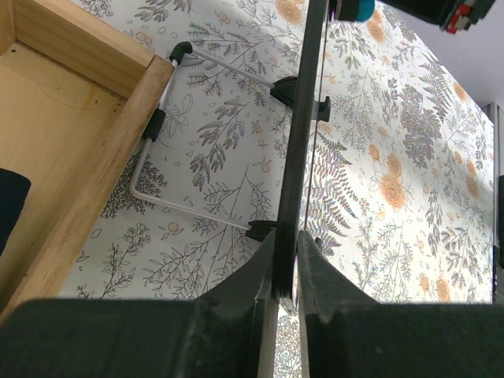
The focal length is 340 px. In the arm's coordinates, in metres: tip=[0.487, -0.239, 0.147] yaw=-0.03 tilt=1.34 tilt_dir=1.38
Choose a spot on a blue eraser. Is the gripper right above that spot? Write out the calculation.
Blue eraser: at (362, 17)
Where the gripper would land: (188, 280)
Offset right in the picture ≈ 0.072 m
Offset up in the picture ≈ 0.194 m
Picture right, in the arm's axes = (cos(yaw), sin(yaw)) = (cos(-0.03), sin(-0.03)) = (1.000, -0.030)
Picture up, in the arm's axes = (-sin(yaw), cos(yaw)) = (0.030, 1.000)
Move = offset right × picture right + offset up × picture up = 0.072 × (1.000, -0.030) + 0.194 × (0.030, 1.000) = (0.078, 0.192) m
Target = tip + move = (0.487, -0.239) + (0.078, 0.192) = (0.565, -0.047) m
Distance to move = √(0.078² + 0.192²) = 0.207 m
Lined up (within 0.02 m)? 0.207 ≥ 0.02, so no
